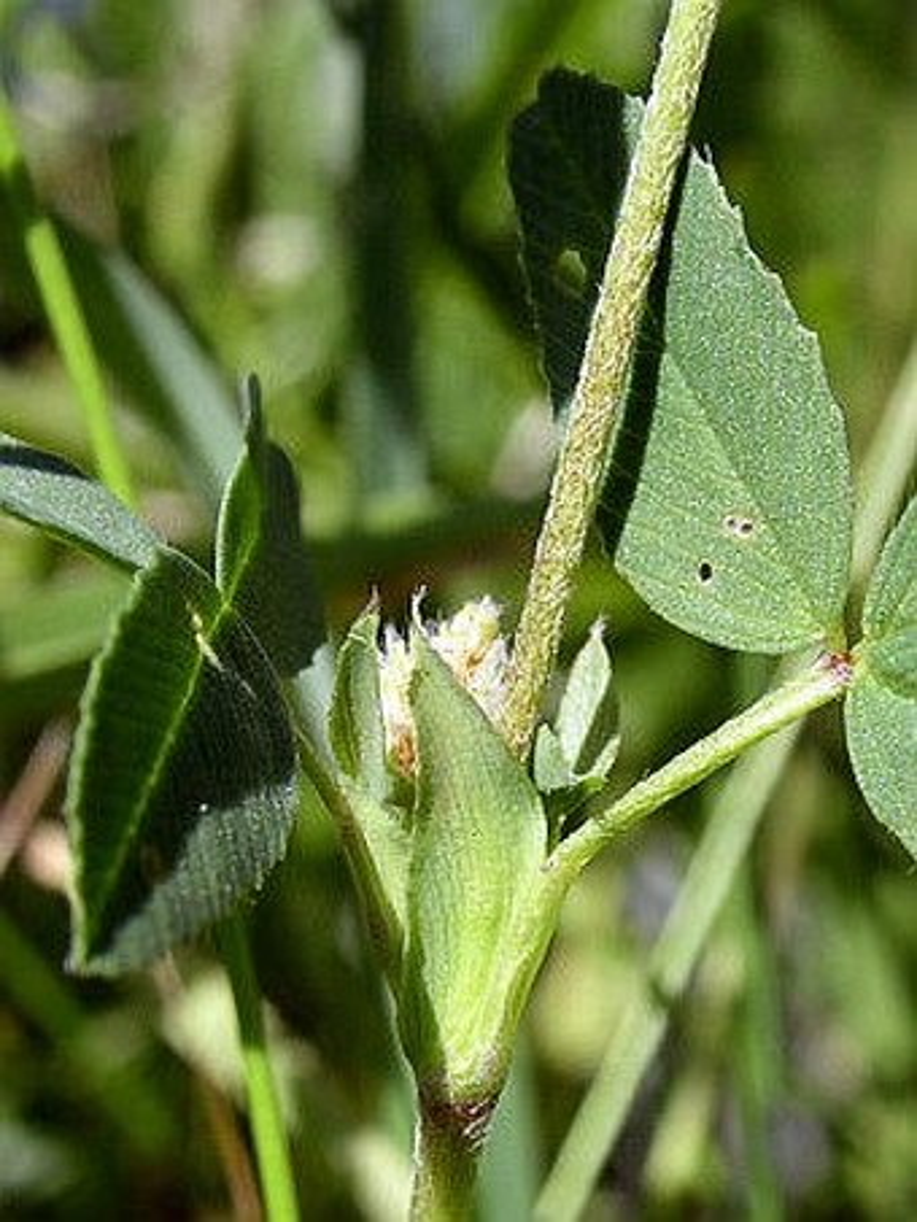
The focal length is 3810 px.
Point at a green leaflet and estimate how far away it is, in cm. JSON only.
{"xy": [691, 392], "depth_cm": 10.0}
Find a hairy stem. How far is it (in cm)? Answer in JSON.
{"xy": [702, 762], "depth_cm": 9.4}
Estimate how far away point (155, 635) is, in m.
0.09
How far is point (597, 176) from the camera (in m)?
0.10
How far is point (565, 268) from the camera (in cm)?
10.3
